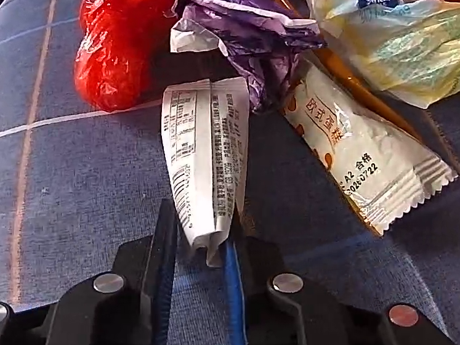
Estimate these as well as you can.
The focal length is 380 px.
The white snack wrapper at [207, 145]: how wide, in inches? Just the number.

1.0

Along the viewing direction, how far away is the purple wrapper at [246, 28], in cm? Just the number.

14.0

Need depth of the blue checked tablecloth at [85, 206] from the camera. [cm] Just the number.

14.2

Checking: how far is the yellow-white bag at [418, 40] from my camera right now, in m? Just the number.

0.135

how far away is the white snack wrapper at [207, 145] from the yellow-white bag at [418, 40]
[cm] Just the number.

9.7

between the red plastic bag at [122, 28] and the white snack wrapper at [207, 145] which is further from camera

red plastic bag

